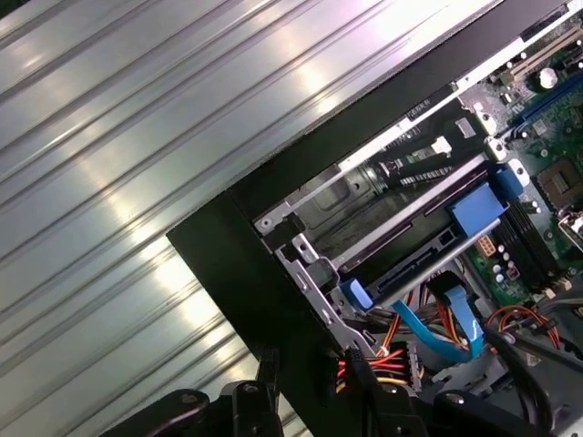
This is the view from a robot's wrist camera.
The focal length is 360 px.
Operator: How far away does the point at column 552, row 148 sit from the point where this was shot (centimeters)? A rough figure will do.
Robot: 35 centimeters.
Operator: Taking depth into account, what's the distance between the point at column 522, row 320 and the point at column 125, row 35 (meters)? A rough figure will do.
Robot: 0.46 meters.
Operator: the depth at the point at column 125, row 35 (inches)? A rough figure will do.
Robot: 13 inches.
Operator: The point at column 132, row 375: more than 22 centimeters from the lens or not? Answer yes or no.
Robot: Yes.
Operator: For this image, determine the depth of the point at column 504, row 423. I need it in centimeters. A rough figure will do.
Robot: 9 centimeters.
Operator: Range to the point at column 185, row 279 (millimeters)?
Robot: 340 millimeters.
